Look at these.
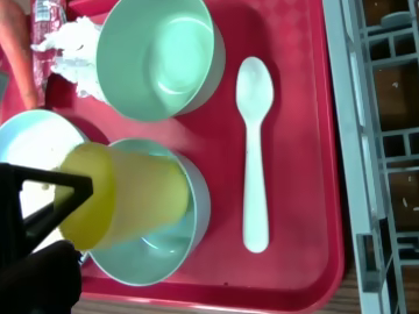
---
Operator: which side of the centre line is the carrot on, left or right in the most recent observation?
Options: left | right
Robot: left
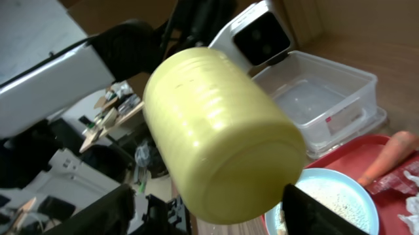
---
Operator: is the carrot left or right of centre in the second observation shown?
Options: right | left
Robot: right
